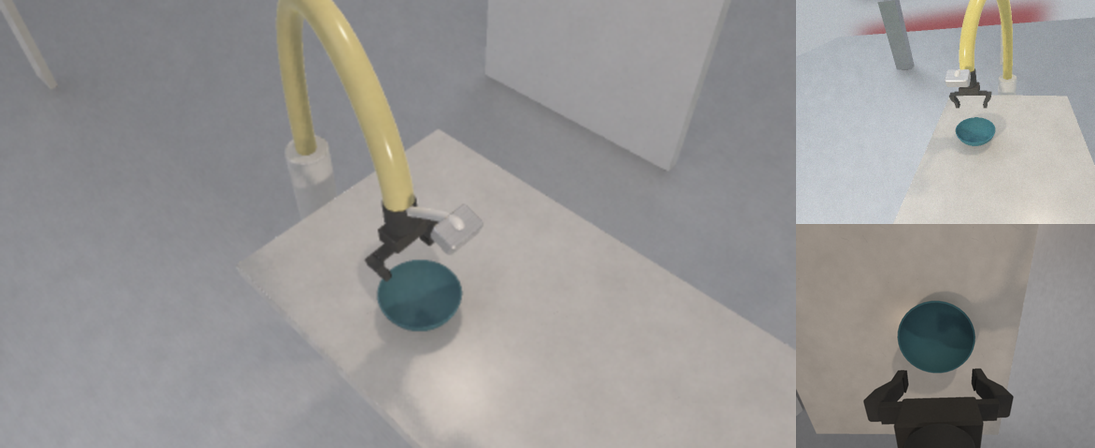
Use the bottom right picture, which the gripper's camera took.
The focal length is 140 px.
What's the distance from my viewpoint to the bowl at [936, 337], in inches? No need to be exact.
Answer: I'd estimate 11 inches.
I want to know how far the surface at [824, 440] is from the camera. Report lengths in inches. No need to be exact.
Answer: That's 56 inches.
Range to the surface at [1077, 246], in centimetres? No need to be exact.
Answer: Looks like 83 centimetres.
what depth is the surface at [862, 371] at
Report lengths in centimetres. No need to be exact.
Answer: About 32 centimetres.
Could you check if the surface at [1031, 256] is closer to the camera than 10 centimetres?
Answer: nope
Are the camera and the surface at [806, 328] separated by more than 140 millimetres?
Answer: yep
